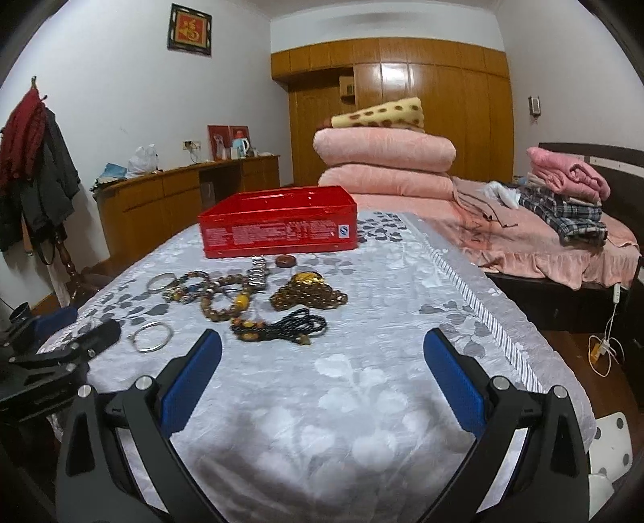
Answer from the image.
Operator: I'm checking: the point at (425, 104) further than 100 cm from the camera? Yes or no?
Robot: yes
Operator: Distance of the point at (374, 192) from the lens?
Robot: 106.0 cm
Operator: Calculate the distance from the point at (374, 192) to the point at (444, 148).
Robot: 38.0 cm
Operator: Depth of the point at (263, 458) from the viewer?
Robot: 10.1 cm
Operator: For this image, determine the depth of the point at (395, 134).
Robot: 94.3 cm
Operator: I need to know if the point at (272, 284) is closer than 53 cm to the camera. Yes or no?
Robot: yes
